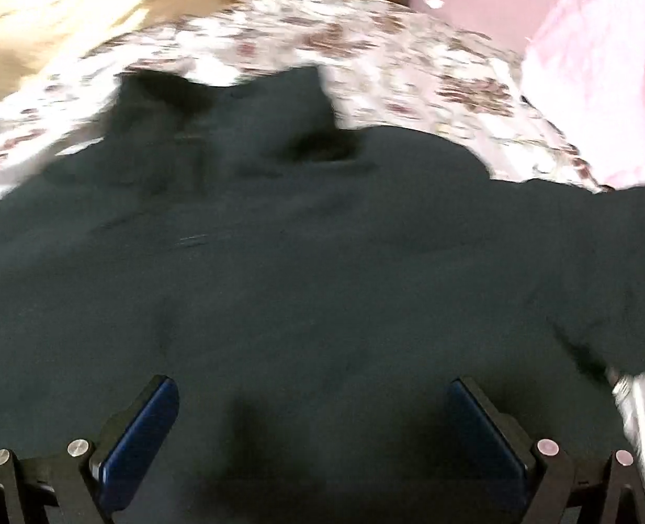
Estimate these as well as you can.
Question: For my depth test, please say which of the point at column 479, row 507 and the point at column 182, row 201 is the farther object. Reply in plain English.
Answer: Comparing the point at column 182, row 201 and the point at column 479, row 507, the more distant object is the point at column 182, row 201.

Question: how far is it the point at column 225, row 22 to the point at column 479, row 507
In cm, please. Reply in plain English.
Answer: The vector from the point at column 225, row 22 to the point at column 479, row 507 has a length of 114.9 centimetres.

Question: Distance to the point at column 561, row 216 exceeds distance to the point at column 207, row 282 by how much? In cm, please. Reply in plain English.
Answer: Subtracting the depth of the point at column 207, row 282 from that of the point at column 561, row 216 gives 4.1 centimetres.

Question: Is the distance from the camera to the point at column 281, row 503 greater than the distance to the point at column 225, row 22?
Answer: Nope

Question: At what distance from the camera does the point at column 286, row 182 appear? In cm, please. Reply in plain English.
Answer: In this image, the depth of the point at column 286, row 182 is roughly 24.2 centimetres.

Question: Checking: how far is the point at column 286, row 182 from the point at column 561, row 216? In cm, please. Reply in plain English.
Answer: The point at column 561, row 216 lies at a distance from the point at column 286, row 182 of about 23.8 centimetres.

Question: The point at column 207, row 282 is how far from the point at column 182, row 201? In cm, please. Reply in plain English.
Answer: The distance from the point at column 182, row 201 to the point at column 207, row 282 is 7.8 centimetres.

